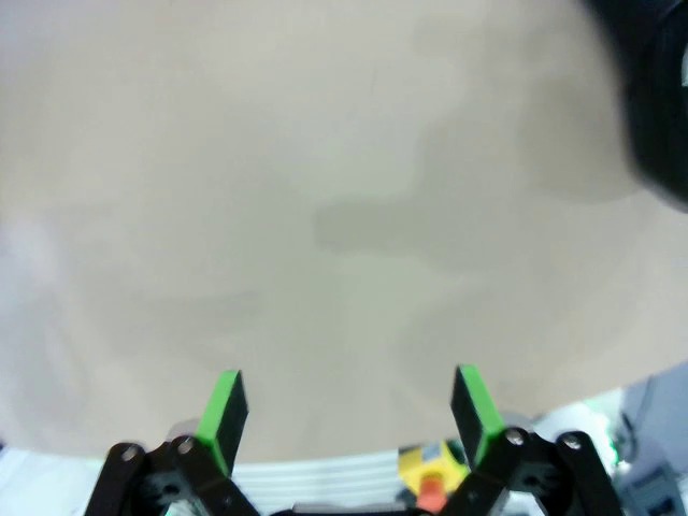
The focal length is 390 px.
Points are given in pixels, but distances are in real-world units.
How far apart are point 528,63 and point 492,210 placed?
0.10m

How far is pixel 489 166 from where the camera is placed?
0.772 ft

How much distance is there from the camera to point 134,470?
0.08 metres

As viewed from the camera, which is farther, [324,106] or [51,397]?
[51,397]

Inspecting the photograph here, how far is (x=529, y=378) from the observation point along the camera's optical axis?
0.30 metres

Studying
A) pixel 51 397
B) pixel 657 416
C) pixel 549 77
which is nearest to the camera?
pixel 549 77

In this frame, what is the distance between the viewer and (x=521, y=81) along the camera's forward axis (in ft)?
0.69

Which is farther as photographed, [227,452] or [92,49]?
[92,49]

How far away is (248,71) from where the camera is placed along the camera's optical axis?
8.95 inches

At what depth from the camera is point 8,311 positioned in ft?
1.16

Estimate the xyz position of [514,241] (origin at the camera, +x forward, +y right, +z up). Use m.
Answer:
(0.253, 0.118, 0.017)

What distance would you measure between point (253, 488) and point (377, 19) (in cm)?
72.8

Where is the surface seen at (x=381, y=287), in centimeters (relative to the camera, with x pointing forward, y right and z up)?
(28.0, 2.6, -1.5)

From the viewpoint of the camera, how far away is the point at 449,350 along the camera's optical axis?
29.5cm

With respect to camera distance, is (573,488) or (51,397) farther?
(51,397)

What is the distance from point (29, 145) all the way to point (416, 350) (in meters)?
0.39

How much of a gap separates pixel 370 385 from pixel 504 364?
11.4cm

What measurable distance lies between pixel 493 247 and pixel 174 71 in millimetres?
255

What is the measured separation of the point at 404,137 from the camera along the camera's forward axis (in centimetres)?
23.5

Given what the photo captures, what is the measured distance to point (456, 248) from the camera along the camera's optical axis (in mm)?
261

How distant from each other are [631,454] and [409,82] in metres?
0.64

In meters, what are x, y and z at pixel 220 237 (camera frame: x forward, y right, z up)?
(0.278, -0.091, 0.022)

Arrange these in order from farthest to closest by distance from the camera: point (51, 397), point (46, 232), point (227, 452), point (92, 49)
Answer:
point (51, 397)
point (46, 232)
point (92, 49)
point (227, 452)
